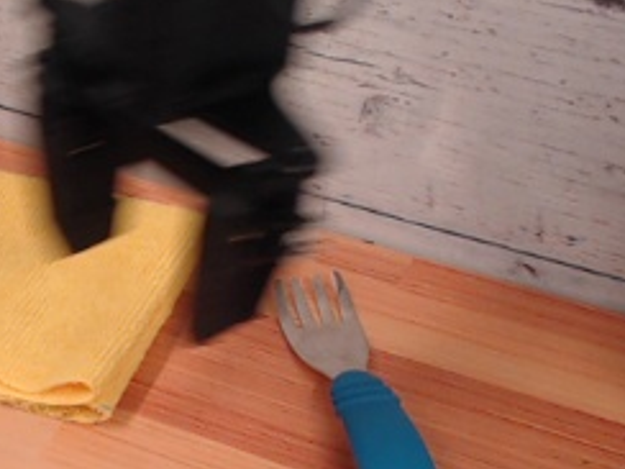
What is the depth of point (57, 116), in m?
0.419
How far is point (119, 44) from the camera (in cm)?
39.2
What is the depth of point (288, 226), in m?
0.382
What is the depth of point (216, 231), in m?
0.389
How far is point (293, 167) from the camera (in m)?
0.376
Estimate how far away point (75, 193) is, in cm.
43.6
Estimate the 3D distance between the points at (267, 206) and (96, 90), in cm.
6.6
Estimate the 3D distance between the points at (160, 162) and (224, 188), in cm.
3.3
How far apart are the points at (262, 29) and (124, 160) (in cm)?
6.9
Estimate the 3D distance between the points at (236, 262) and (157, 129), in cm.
4.4
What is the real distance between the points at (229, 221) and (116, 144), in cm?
6.7
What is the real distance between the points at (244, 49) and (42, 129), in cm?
6.7
